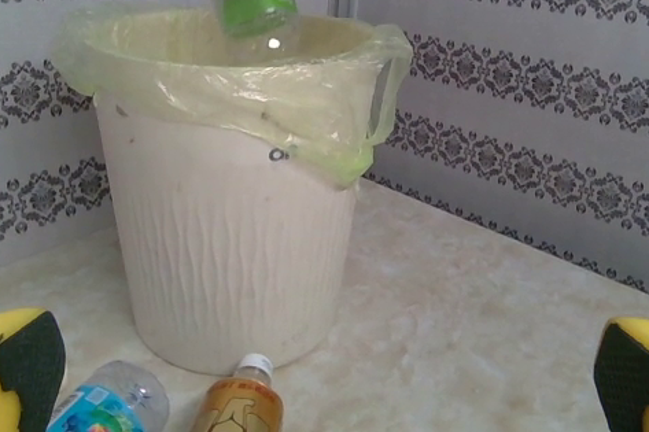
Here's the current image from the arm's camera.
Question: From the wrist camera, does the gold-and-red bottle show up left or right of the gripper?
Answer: Left

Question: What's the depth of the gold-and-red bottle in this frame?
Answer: ~37.2 centimeters

